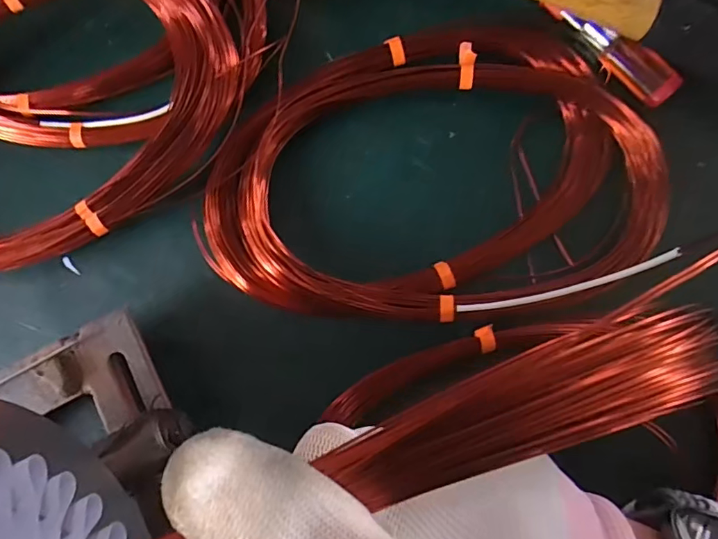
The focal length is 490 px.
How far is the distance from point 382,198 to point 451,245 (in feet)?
0.147

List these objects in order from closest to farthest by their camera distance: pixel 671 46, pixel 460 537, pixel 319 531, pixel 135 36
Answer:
1. pixel 319 531
2. pixel 460 537
3. pixel 671 46
4. pixel 135 36

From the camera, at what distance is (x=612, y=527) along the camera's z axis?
160 mm

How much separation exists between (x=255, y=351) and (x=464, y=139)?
0.160 m

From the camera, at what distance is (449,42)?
0.859 feet

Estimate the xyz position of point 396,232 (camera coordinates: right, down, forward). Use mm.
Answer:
(20, -20, 260)

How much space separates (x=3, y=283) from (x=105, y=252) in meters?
0.058

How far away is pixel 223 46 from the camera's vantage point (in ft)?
0.807

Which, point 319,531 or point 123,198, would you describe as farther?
point 123,198

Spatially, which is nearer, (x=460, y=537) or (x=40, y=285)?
(x=460, y=537)

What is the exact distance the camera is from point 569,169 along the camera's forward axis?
0.250 meters

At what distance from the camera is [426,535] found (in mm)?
113

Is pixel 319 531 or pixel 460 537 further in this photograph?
pixel 460 537

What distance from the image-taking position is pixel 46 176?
0.272 metres

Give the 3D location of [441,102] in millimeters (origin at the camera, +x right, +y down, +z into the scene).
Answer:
(45, -90, 264)

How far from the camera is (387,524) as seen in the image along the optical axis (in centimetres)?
11.2

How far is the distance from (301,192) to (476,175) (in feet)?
0.307

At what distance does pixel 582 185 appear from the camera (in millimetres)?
248

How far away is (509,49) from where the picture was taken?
0.254m

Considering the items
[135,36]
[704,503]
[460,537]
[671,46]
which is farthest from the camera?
[135,36]

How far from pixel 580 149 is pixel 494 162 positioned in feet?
0.139

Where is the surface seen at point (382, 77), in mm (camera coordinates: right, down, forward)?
(13, -104, 265)

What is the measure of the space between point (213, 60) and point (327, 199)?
0.292ft
